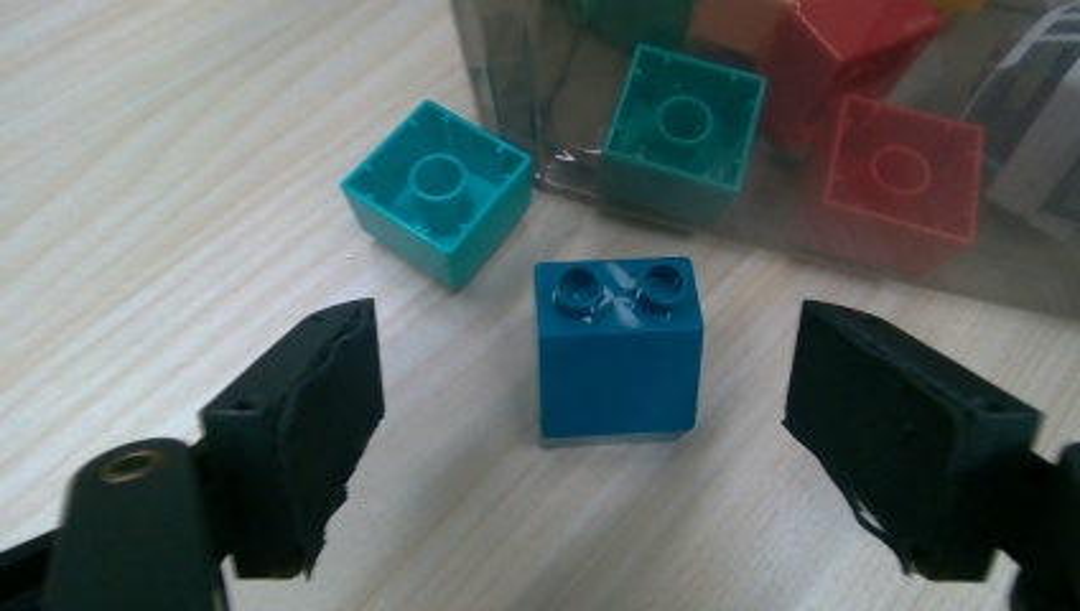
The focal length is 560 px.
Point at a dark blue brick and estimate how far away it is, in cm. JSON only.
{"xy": [617, 350], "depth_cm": 10.4}
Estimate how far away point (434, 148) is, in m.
0.140
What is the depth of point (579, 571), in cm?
11.4
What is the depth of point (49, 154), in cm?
15.6
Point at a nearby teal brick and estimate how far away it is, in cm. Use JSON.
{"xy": [439, 192], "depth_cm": 13.6}
